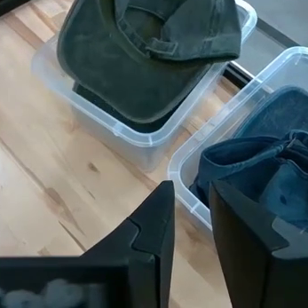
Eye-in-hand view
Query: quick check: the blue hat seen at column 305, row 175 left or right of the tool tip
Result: To reach the blue hat seen at column 305, row 175, the hand has to go right.
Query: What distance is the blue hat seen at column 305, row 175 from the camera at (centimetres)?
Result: Seen from the camera, the blue hat seen at column 305, row 175 lies at a depth of 31.4cm.
